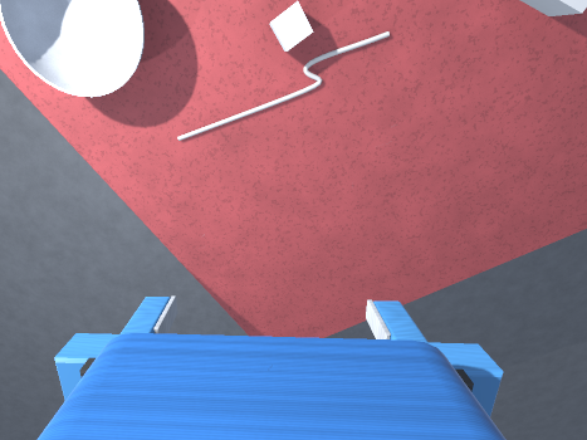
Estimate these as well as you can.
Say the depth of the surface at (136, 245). 127.3 cm
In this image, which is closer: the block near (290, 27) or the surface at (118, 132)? the block near (290, 27)
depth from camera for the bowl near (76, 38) 30.4 cm
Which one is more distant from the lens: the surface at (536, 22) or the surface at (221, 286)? the surface at (221, 286)
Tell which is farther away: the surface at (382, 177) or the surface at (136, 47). the surface at (382, 177)
